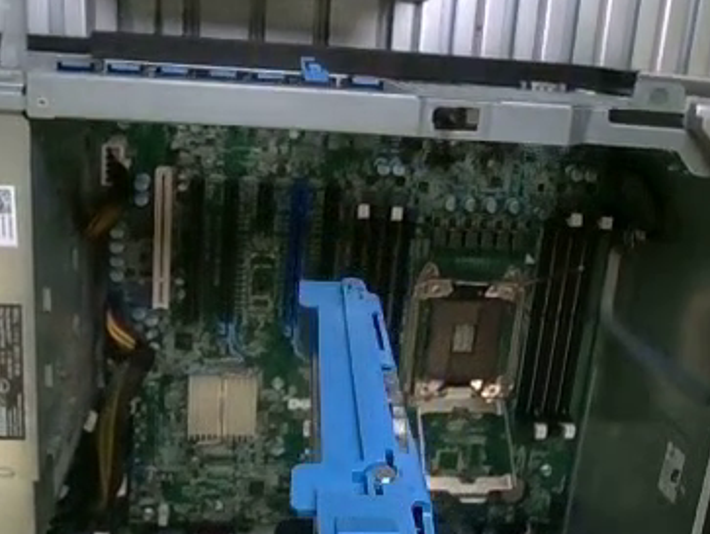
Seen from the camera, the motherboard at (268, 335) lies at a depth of 50.4 cm.
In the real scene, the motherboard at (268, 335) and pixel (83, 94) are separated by 24.2 cm, point to point.
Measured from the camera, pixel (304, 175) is 47.7 cm away.
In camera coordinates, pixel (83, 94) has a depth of 29.5 cm.
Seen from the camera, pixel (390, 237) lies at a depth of 49.7 cm.
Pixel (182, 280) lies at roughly 47.5 cm from the camera.
